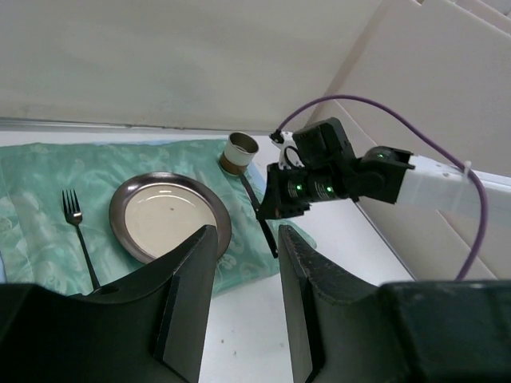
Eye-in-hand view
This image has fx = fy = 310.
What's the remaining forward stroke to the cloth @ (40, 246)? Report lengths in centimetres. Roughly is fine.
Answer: approximately 14 centimeters
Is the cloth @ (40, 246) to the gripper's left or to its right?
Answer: left
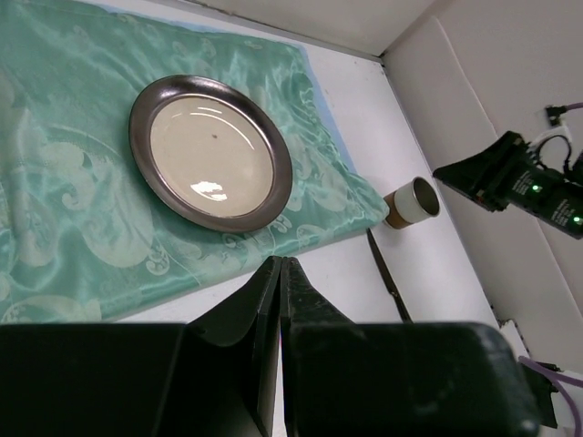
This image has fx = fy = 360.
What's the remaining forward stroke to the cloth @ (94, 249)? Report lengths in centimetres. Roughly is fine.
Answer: approximately 12 centimeters
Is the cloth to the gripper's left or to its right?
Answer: left
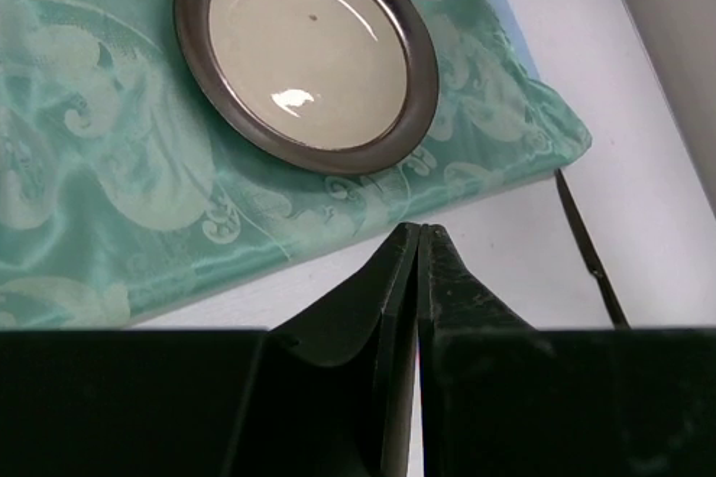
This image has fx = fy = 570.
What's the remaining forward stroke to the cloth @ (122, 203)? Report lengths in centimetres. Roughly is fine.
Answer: approximately 12 centimeters
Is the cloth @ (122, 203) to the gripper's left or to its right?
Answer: left
